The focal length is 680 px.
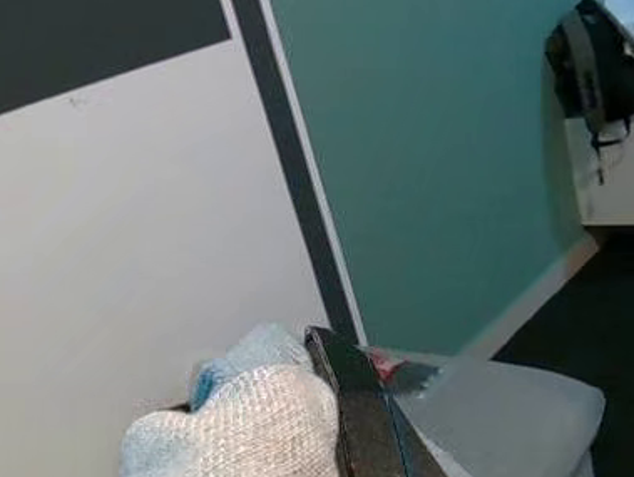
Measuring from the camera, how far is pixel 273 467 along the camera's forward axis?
2.92 inches

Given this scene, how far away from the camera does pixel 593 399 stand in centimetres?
106.8

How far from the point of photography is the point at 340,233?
1.45 meters

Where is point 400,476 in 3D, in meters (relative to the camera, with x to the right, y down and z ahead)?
(0.009, 0.026, 0.074)

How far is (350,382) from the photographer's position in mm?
78

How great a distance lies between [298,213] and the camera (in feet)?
4.48

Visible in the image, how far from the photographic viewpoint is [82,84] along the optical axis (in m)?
1.03

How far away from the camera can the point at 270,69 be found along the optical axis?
1306 mm

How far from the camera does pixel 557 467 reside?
0.96 metres

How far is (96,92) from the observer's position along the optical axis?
3.425 feet

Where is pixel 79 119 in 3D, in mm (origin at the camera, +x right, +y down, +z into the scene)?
(-371, -186, 1024)
